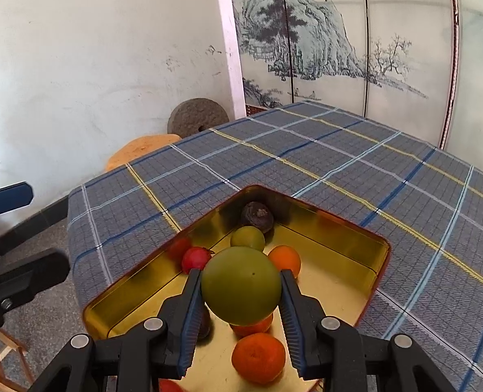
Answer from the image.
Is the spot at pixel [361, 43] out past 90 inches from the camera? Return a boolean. False
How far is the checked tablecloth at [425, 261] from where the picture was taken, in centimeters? 22.7 centimeters
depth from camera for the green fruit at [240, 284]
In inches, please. 3.9 inches
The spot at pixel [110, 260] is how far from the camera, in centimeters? 28.4 centimeters
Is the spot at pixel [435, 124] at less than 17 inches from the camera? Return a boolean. False
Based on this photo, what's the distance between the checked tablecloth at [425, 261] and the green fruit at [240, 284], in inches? 10.0 inches
